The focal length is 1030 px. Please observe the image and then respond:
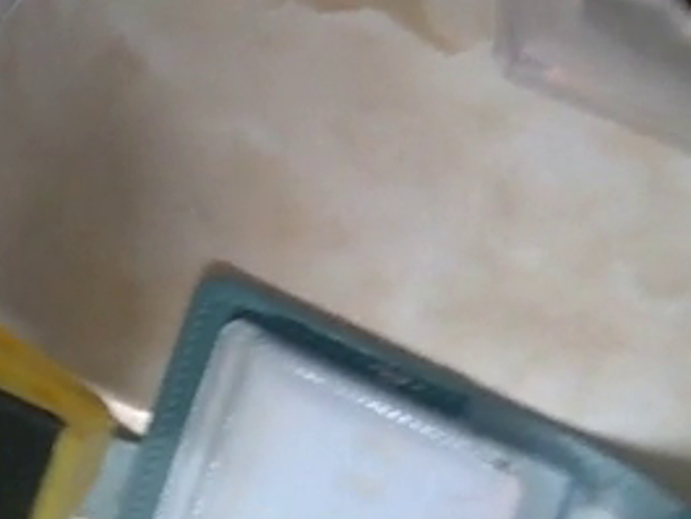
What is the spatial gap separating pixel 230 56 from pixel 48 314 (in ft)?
0.232

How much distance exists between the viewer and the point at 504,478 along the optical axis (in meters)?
0.185

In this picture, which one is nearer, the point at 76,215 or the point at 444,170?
the point at 444,170

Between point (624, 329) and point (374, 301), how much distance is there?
0.150 ft

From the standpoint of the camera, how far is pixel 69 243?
0.218 meters

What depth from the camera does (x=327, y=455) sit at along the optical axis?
195 mm

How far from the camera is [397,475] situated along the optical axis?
19.1 centimetres

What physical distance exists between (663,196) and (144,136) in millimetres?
101

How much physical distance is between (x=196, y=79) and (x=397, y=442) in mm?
81

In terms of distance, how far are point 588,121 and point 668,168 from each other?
0.62 inches

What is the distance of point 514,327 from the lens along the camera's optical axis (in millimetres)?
192

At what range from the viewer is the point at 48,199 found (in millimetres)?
218

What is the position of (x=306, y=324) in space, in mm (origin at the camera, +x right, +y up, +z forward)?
(-8, -12, 202)

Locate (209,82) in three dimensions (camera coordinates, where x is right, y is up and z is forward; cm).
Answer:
(-2.7, 3.6, 20.3)

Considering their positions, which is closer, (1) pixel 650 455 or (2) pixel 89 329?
(1) pixel 650 455

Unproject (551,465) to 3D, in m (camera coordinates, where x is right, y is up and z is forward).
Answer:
(0.036, -0.036, 0.186)

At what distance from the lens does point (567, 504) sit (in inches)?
7.27

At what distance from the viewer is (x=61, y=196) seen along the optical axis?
0.217 m

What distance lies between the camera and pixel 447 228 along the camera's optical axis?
193mm

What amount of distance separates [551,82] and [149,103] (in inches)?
3.17

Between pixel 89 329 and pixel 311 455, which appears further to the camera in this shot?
pixel 89 329
